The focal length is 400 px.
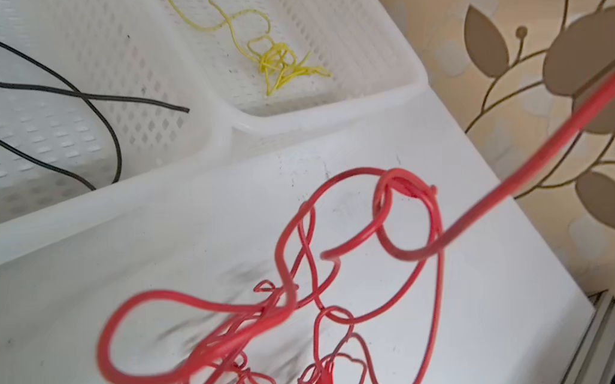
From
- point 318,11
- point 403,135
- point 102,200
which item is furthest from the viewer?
point 403,135

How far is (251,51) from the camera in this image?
0.476 m

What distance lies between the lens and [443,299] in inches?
16.55

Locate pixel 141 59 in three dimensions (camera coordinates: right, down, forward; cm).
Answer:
(-11.9, -8.9, 31.2)

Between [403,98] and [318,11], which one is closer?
[403,98]

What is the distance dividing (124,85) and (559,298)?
0.558 m

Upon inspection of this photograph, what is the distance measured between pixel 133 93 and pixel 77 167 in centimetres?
6.9

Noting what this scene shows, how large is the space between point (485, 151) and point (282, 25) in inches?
15.05

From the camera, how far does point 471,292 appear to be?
444mm

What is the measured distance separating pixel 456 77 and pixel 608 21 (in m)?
0.221

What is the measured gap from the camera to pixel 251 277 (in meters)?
0.345

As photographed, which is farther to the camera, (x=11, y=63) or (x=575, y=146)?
(x=575, y=146)

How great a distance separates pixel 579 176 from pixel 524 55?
0.614ft

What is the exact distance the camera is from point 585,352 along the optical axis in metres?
0.478

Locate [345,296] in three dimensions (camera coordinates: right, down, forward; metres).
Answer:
(0.037, 0.094, 0.373)

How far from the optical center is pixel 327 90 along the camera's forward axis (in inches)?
19.62

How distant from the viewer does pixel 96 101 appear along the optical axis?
14.12 inches

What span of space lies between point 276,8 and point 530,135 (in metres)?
0.415

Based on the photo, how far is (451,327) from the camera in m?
0.407

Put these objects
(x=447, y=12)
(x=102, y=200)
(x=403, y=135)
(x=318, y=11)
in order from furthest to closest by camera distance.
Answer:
(x=447, y=12) → (x=403, y=135) → (x=318, y=11) → (x=102, y=200)

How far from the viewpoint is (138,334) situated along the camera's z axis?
29.0cm

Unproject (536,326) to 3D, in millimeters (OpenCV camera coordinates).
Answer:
(285, 157, 463)

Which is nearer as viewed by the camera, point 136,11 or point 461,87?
point 136,11
